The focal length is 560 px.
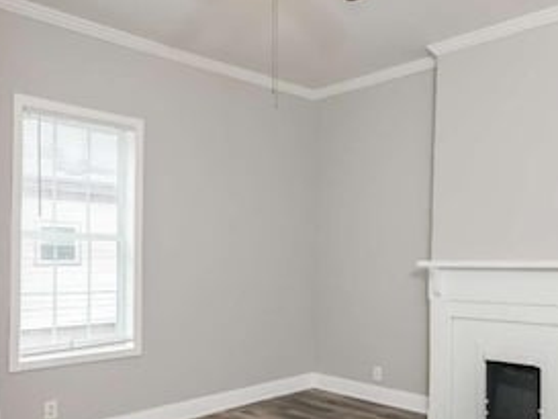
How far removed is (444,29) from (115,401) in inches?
142

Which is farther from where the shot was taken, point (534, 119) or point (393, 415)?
point (393, 415)

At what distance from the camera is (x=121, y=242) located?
4.45 metres

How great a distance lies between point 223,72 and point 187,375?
8.37ft

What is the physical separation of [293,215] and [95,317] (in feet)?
6.65

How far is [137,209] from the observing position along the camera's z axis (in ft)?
14.6

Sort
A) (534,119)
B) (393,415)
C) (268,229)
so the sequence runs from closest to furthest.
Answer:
(534,119) → (393,415) → (268,229)

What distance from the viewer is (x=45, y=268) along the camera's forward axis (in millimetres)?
4117

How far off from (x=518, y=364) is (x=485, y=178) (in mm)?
1349

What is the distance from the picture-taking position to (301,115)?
5627 millimetres

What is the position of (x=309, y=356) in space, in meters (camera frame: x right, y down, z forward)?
(0.33, 1.46, 5.48)

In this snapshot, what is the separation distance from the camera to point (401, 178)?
16.1 ft

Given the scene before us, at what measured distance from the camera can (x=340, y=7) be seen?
383cm

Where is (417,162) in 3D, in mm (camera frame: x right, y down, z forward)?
(1229, -400, 4783)

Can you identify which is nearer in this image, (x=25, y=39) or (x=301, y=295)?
(x=25, y=39)

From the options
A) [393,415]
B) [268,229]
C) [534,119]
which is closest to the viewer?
[534,119]

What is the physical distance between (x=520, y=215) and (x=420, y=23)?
5.03 feet

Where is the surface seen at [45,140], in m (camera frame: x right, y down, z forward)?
(-1.55, -0.46, 4.18)

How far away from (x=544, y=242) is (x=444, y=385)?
1.33 metres

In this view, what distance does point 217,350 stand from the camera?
4.82m

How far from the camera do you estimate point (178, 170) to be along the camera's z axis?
185 inches

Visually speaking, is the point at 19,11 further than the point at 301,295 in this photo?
No

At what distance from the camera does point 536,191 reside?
3643 millimetres
